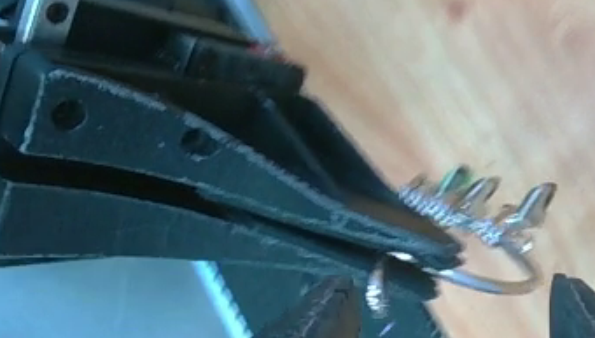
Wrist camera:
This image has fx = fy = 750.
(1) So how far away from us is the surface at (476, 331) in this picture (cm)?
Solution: 44.1
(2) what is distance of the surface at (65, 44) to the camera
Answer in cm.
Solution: 21.0
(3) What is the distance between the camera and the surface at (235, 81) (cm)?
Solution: 23.7
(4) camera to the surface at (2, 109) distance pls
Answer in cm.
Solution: 19.4
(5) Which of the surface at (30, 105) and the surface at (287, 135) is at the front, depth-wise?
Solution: surface at (30, 105)
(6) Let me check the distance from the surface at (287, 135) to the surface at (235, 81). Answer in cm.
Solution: 2.3
